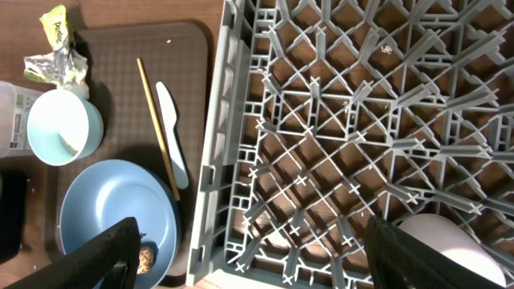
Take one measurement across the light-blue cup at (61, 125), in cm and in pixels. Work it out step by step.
Real span ≈ 12.2 cm
Endpoints: (28, 139), (98, 111)
Span in pixels = √((98 - 28)² + (139 - 111)²) = 75 px
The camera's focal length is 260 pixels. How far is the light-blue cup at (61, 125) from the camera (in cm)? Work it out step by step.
Depth = focal length × real span / span in pixels = 260 × 12.2 / 75 = 42.3 cm
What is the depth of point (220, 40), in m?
0.294
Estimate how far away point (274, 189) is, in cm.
36.9
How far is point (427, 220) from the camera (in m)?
0.289
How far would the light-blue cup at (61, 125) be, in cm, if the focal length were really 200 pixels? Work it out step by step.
Depth = focal length × real span / span in pixels = 200 × 12.2 / 75 = 32.5 cm
